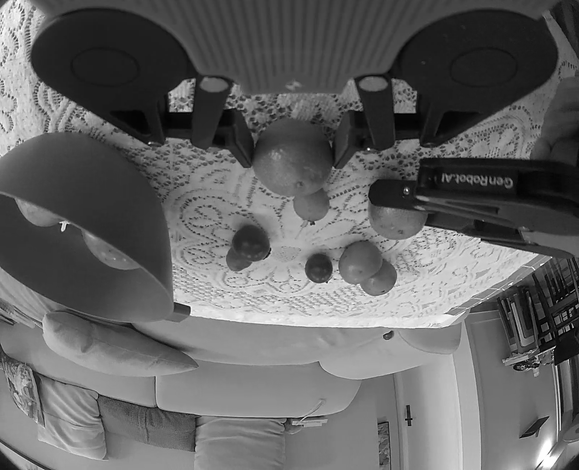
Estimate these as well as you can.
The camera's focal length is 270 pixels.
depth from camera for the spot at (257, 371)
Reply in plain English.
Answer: The camera is 108.1 cm from the spot at (257, 371).
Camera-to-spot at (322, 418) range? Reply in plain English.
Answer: Its depth is about 117.2 cm.
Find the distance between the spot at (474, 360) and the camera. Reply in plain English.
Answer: Roughly 169.2 cm from the viewpoint.
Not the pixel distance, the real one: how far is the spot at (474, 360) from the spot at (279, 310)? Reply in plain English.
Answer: They're about 223.1 cm apart.
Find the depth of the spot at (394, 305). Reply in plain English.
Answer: The depth is 45.9 cm.
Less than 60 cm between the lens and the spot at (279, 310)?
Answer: Yes
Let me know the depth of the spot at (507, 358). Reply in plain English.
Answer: It's about 170.2 cm away.
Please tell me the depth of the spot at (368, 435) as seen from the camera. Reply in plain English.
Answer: The camera is 123.5 cm from the spot at (368, 435).
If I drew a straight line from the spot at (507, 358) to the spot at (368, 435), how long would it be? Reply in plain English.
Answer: roughly 160.5 cm
